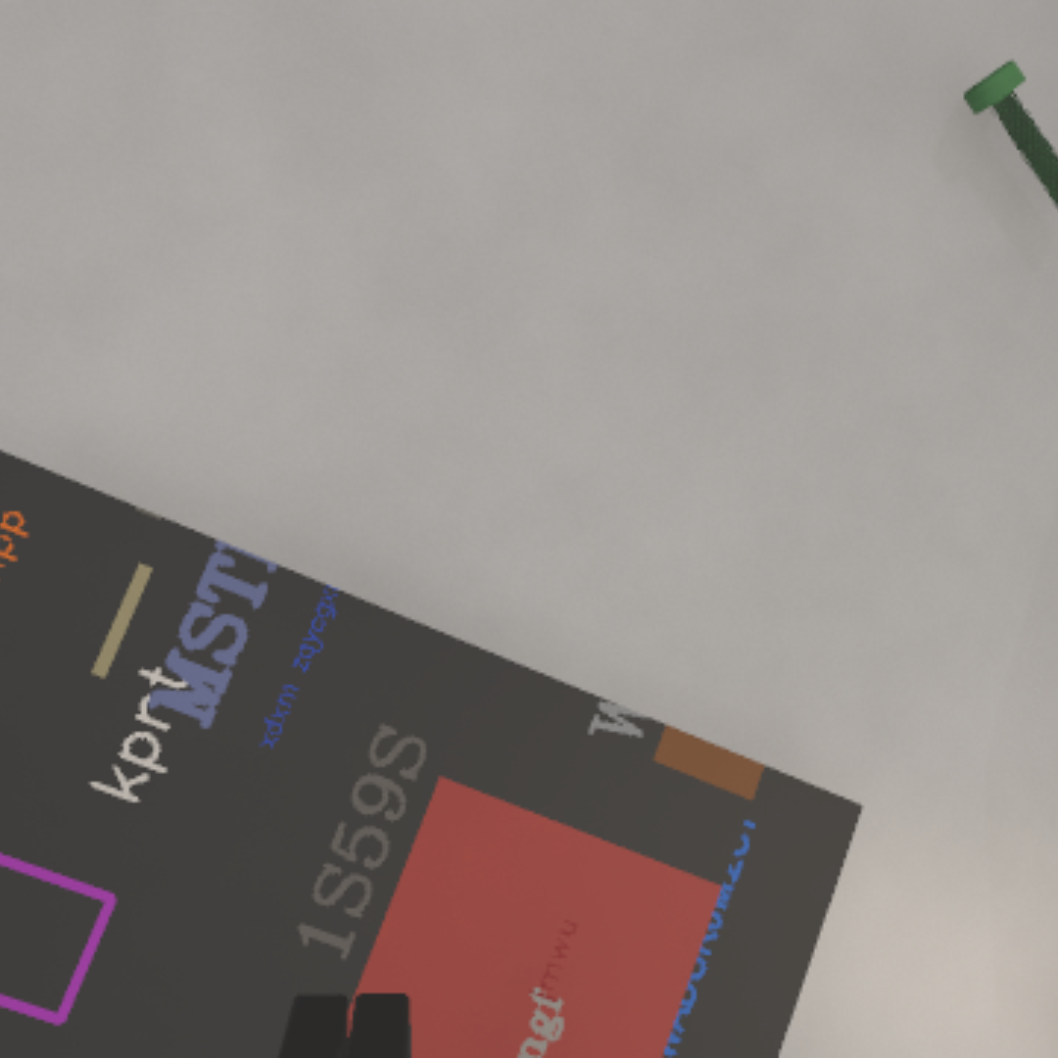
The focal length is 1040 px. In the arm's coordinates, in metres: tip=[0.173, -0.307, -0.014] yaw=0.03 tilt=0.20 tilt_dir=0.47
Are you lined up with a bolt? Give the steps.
Bolt: pixel (1024, 133)
Going straight down, the gripper lands at: (326, 949)
Error right in the picture: about 0.157 m
Error up in the picture: about 0.161 m
Picture right, in the arm's axes = (cos(yaw), sin(yaw)) = (cos(0.03), sin(0.03)) = (1.000, 0.030)
Picture up, in the arm's axes = (-sin(yaw), cos(yaw)) = (-0.030, 1.000)
Move = error right * picture right + error up * picture up = 0.157 * (1.000, 0.030) + 0.161 * (-0.030, 1.000) = (0.152, 0.166) m
New position = tip + move = (0.173, -0.307) + (0.152, 0.166) = (0.325, -0.141) m
Distance to move = sqrt(0.152^2 + 0.166^2) = 0.225 m
Lined up (within 0.02 m)? 0.225 >= 0.02, so no
